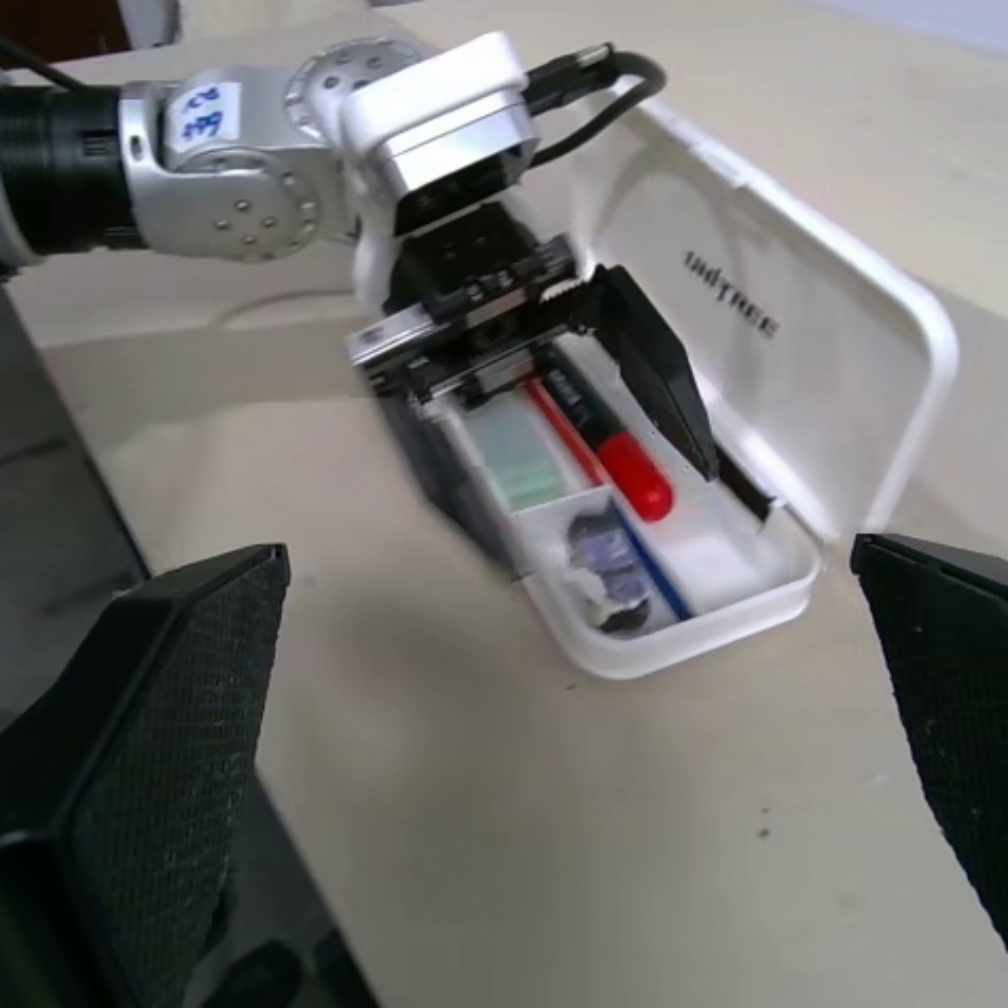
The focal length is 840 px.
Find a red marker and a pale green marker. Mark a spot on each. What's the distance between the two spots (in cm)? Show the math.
Red marker: at (630, 477), depth ≈ 27.0 cm
Pale green marker: at (524, 450), depth ≈ 28.6 cm
Difference in the image plane ≈ 3.5 cm
Depth difference = 28.6 − 27.0 = 1.6 cm
Total distance = √(difference in the image plane² + depth difference²) = √(3.5² + 1.6²) = 3.8 cm
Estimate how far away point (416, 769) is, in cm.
21.7
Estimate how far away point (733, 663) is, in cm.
24.0
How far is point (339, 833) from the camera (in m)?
0.205
